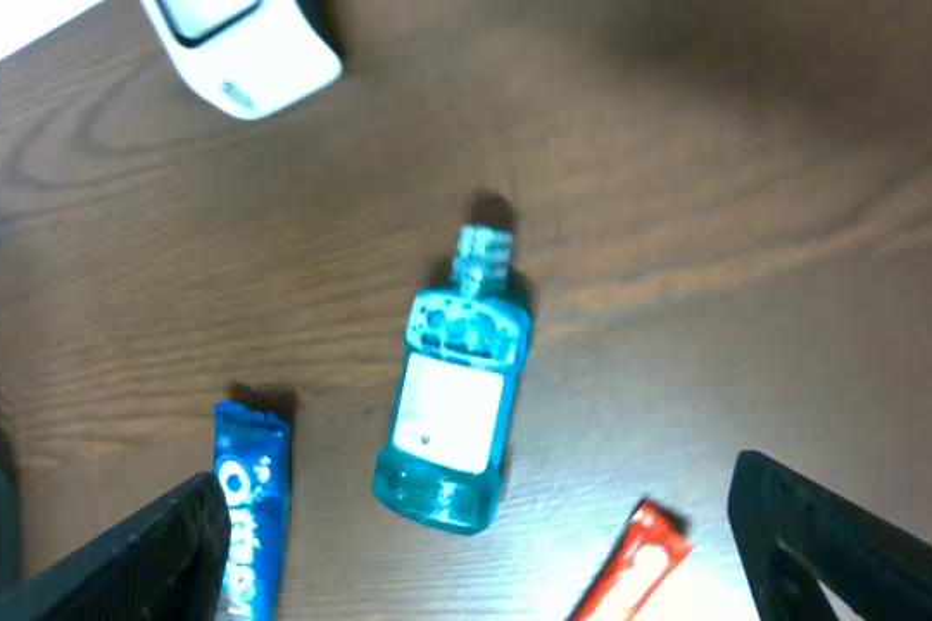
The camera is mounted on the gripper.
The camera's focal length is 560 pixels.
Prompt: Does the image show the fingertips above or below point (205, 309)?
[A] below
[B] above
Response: [A] below

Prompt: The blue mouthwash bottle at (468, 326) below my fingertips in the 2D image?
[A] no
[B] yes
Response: [A] no

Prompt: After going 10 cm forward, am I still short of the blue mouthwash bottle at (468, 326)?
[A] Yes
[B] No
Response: [A] Yes

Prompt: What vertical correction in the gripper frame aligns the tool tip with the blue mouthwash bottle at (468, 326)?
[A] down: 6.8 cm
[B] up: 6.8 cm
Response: [A] down: 6.8 cm

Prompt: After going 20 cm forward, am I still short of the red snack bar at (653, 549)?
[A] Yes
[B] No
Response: [B] No

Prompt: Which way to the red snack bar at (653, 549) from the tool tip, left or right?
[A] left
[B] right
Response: [B] right

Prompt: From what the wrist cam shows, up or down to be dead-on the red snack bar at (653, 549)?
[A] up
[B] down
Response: [B] down

